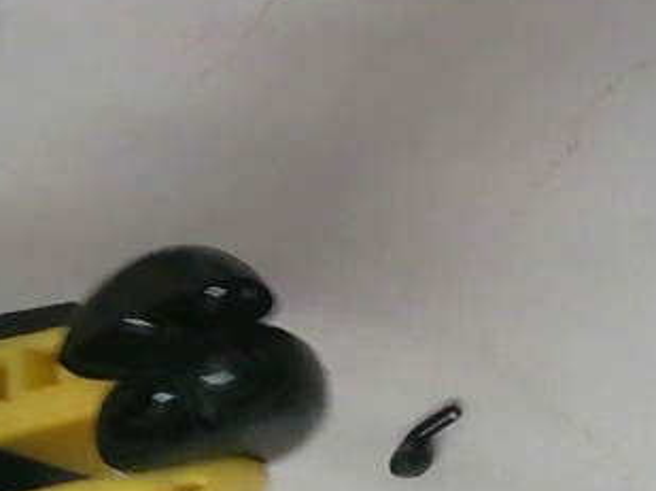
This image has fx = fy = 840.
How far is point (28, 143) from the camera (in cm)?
46.8
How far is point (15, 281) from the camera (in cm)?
45.9
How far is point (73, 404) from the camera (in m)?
0.178
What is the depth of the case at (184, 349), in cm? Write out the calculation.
Physical size ≈ 4.3 cm
Endpoints: (142, 255), (232, 455)
Size in the image = √((232 - 142)² + (455 - 255)²) = 219 px
Distance from the camera = focal length × physical size / size in the image = 840 × 4.3 / 219 = 16.5 cm
